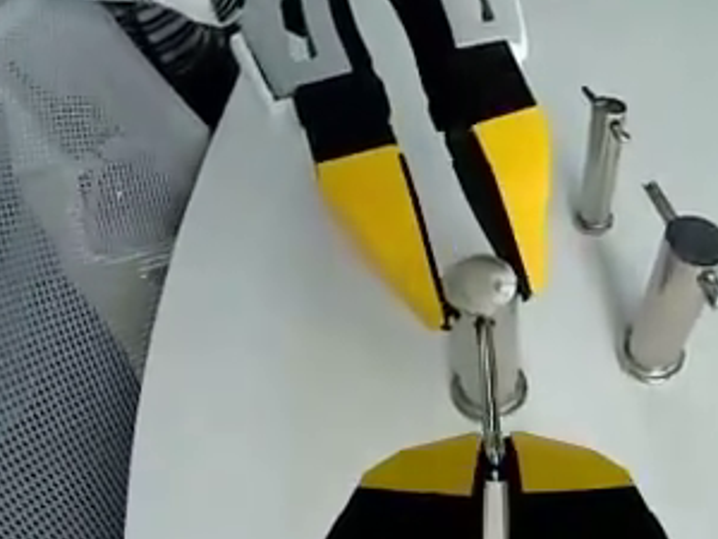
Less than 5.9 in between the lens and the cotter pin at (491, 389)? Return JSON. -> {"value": true}
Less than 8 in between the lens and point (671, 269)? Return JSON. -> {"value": true}
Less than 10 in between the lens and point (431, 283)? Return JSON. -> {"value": true}
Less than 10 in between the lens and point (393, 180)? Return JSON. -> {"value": true}
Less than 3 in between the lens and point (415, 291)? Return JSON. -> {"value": false}
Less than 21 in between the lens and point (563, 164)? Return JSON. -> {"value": true}
